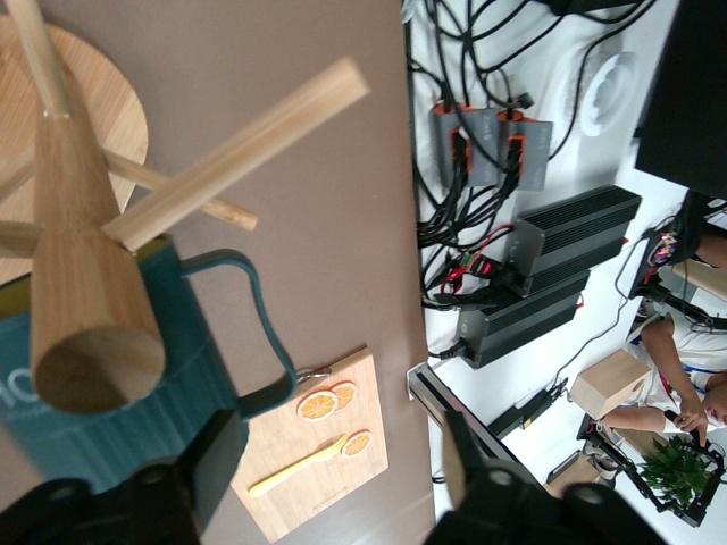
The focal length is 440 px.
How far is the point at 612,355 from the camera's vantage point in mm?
1240

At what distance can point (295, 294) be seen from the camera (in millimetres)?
497

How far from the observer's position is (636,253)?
0.963 metres

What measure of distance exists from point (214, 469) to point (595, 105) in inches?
26.06

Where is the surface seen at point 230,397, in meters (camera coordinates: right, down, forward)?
(-0.055, 0.048, 0.175)

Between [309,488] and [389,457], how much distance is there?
182 mm

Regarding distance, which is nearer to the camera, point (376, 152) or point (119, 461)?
point (119, 461)

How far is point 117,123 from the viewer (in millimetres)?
310

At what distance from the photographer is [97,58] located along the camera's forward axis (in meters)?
0.286

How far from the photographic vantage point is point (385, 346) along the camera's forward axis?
2.087 ft

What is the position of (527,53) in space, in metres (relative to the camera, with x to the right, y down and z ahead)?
(0.182, -0.253, 0.495)

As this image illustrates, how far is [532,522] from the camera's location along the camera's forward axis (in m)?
0.101

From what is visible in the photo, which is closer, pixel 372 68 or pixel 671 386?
pixel 372 68

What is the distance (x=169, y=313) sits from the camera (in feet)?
0.470

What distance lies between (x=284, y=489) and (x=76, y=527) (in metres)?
0.626

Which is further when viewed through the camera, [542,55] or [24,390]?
[542,55]

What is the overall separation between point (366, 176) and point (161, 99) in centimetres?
20.6

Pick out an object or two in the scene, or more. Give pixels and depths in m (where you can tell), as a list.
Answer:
- angled pegs (240, 153): 0.106 m
- round post (80, 285): 0.093 m
- cup (103, 421)
